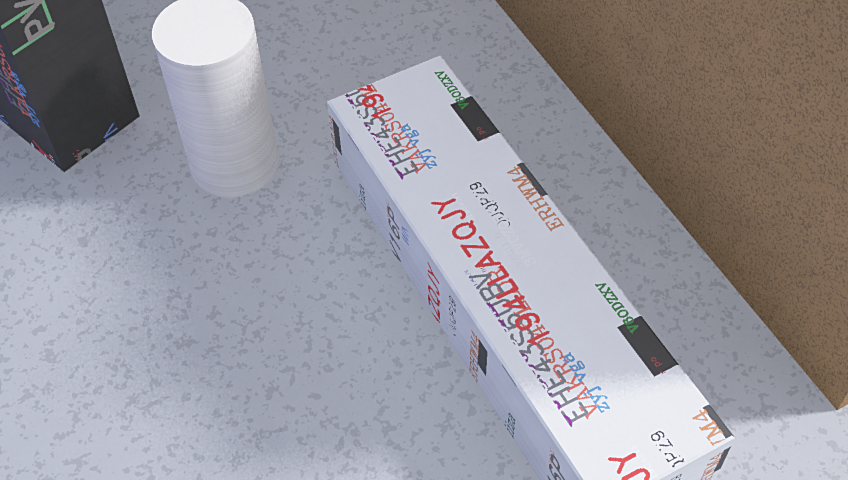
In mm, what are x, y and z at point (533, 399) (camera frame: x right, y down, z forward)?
(33, 48, 342)

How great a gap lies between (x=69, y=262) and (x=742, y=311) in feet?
0.794

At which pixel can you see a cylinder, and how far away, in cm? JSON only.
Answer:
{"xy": [218, 94], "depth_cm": 38.8}

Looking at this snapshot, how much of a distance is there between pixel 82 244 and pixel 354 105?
113 millimetres

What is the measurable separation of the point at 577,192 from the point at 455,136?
0.193 feet

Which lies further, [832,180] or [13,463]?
[13,463]

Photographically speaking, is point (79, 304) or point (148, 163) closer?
point (79, 304)

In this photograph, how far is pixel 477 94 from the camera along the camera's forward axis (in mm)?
462

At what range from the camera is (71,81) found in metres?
0.417

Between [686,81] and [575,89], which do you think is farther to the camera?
[575,89]

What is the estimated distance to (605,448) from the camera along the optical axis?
0.333 m

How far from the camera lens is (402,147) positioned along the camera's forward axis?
1.311 ft

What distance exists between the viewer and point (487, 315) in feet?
1.179

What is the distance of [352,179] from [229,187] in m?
0.046

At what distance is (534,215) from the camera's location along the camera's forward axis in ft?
1.252

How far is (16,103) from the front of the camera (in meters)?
0.425

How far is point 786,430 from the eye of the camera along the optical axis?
1.229ft

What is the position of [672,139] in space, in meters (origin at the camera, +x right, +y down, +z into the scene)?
(0.088, -0.035, 0.404)
